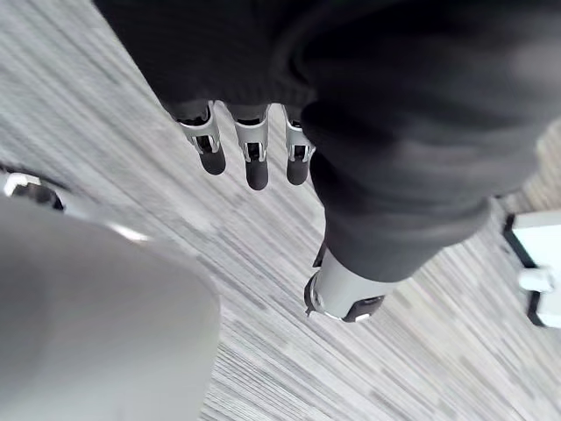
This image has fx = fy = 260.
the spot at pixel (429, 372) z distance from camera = 88.7 centimeters.
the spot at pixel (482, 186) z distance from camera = 6.9 centimeters.
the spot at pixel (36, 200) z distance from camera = 41.2 centimeters.
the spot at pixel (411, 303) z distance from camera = 87.4 centimeters.
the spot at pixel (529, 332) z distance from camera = 124.5 centimeters.
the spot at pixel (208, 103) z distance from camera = 10.7 centimeters.
